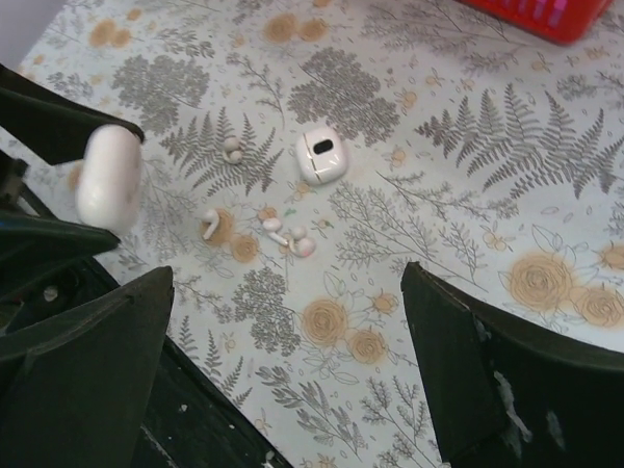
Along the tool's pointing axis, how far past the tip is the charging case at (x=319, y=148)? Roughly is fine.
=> 21 cm
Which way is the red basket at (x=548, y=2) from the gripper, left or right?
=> right
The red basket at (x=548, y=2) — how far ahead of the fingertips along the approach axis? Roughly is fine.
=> 25 cm
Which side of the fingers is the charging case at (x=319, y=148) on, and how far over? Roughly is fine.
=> 3 cm right
